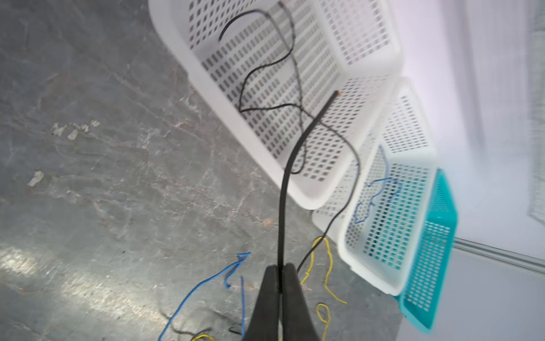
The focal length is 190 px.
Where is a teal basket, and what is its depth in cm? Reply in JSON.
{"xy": [419, 297], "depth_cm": 56.4}
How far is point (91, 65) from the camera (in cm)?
20.1
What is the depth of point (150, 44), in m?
0.228
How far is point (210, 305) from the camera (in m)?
0.281
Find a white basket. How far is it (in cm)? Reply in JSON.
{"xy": [377, 244], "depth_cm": 45.9}
